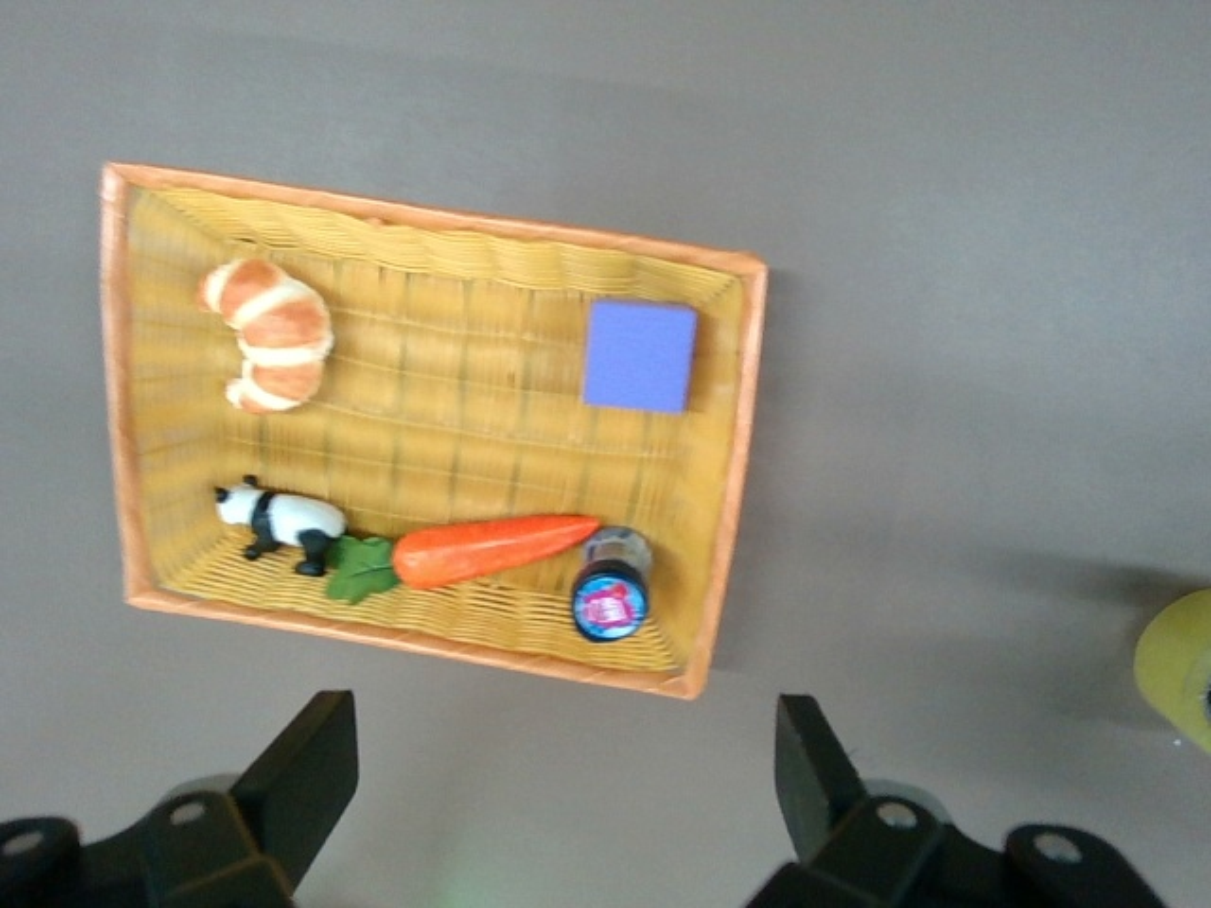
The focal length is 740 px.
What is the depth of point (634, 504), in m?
0.514
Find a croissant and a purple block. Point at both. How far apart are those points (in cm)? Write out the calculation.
Croissant: pixel (279, 320), depth ≈ 45.2 cm
Purple block: pixel (640, 341), depth ≈ 42.8 cm
Difference across the image ≈ 22.3 cm
Depth difference = 45.2 - 42.8 = 2.4 cm
Total distance = √(difference across the image² + depth difference²) = √(22.3² + 2.4²) = 22.4 cm
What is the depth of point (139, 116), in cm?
47.8
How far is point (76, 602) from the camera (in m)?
0.566
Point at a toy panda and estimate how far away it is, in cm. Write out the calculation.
Position in the image: (279, 519)
Edge pixels: (217, 505), (329, 546)
Span in pixels = √((329 - 217)² + (546 - 505)²) = 119 px
Physical span ≈ 8.4 cm
Distance from the camera = focal length × physical span / span in pixels = 740 × 8.4 / 119 = 52.2 cm
